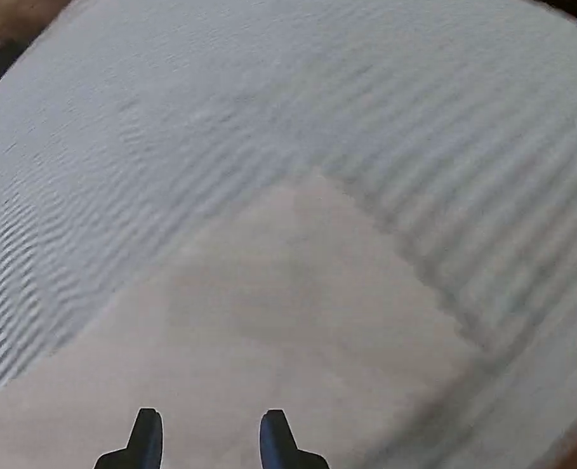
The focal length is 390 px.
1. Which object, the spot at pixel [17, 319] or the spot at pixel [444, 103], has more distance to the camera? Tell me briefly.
The spot at pixel [17, 319], I'd say.
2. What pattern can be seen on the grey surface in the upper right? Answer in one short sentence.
It has a pattern of blurry, roughly parallel stripes or ridges.
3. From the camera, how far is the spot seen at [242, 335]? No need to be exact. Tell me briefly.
24 centimeters or so.
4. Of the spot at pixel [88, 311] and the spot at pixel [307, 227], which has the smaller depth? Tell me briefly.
the spot at pixel [307, 227]
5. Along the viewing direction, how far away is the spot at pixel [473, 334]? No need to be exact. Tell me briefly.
It's roughly 20 centimeters from the lens.
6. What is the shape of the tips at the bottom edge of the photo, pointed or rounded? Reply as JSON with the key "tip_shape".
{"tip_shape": "pointed"}
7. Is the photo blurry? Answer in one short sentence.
Yes, most of the photo is blurry.
